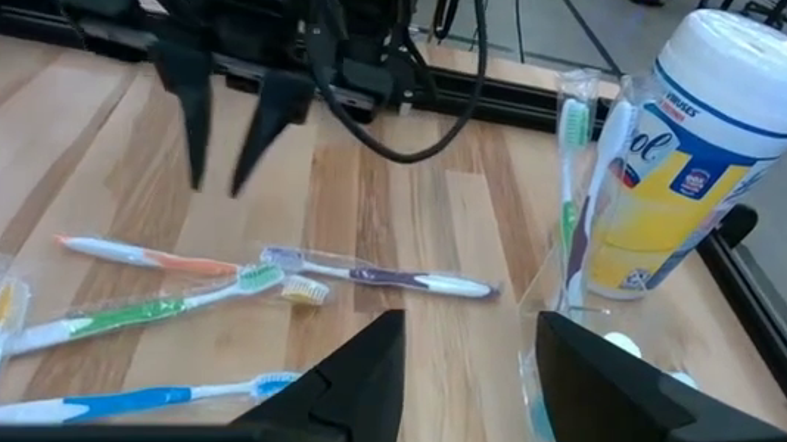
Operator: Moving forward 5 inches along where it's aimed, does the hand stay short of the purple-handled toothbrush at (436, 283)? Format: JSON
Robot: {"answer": true}
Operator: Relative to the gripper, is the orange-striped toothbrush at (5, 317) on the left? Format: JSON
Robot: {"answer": true}
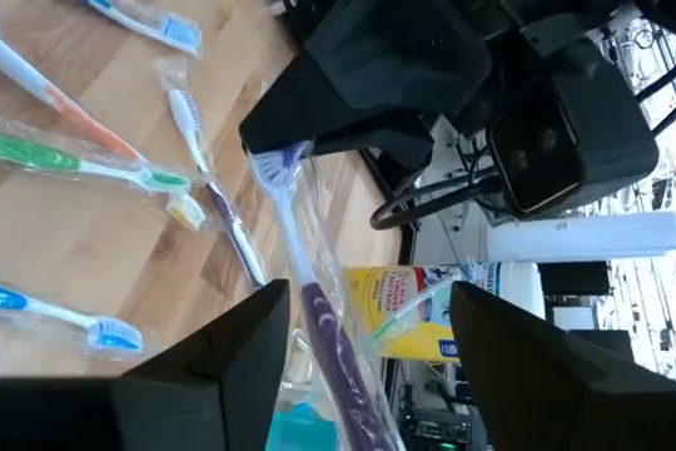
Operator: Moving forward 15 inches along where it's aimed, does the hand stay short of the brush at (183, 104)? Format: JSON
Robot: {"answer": false}
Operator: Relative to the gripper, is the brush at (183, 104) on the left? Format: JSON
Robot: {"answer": true}
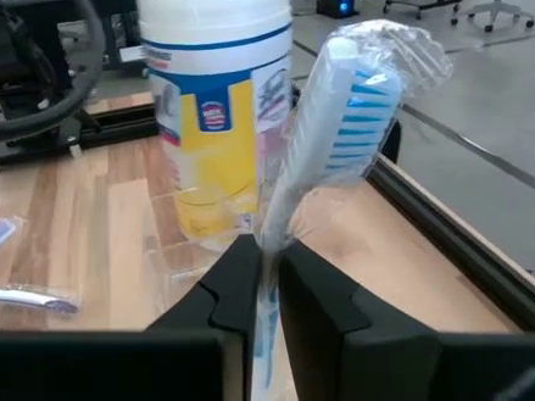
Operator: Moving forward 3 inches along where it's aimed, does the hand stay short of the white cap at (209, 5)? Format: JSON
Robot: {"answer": true}
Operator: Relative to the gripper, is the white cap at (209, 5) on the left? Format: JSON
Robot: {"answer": true}
